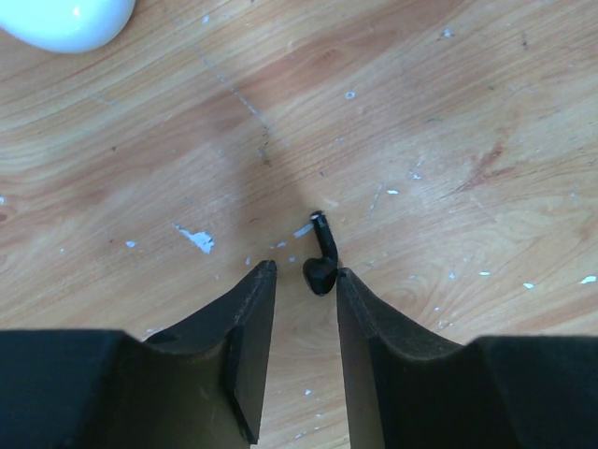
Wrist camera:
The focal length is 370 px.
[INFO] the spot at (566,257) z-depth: 15.3 cm
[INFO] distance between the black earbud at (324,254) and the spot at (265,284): 3.4 cm
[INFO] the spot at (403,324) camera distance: 8.7 cm
